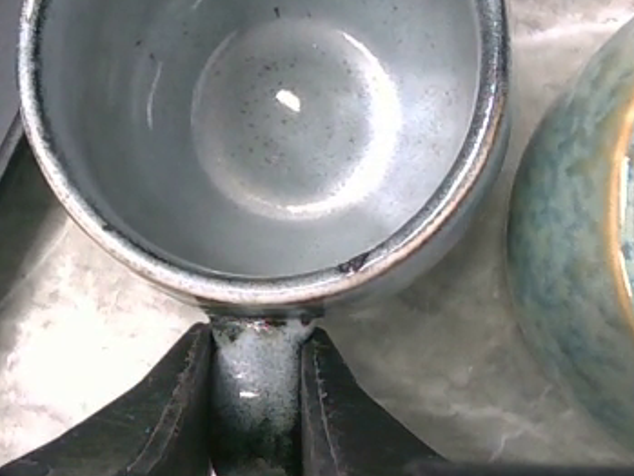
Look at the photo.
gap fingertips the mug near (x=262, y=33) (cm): 7.8
